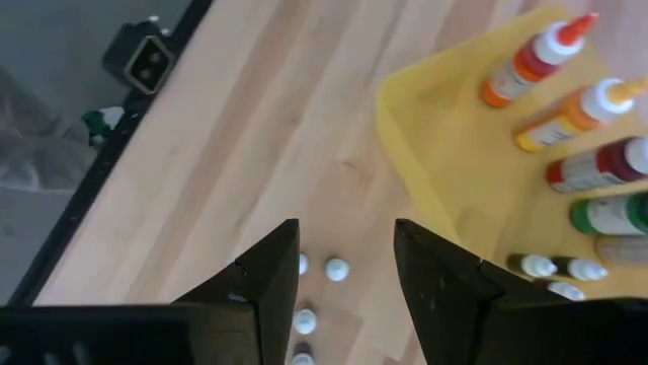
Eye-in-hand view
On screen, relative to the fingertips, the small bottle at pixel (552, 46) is higher.
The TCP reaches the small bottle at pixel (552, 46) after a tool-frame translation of 16.5 cm right, 6.4 cm up and 17.2 cm forward.
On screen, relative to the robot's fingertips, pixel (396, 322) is lower.
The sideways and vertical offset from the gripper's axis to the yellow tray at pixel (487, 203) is 14.9 cm right and 7.6 cm down.
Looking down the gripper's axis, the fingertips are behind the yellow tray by 19.3 cm.
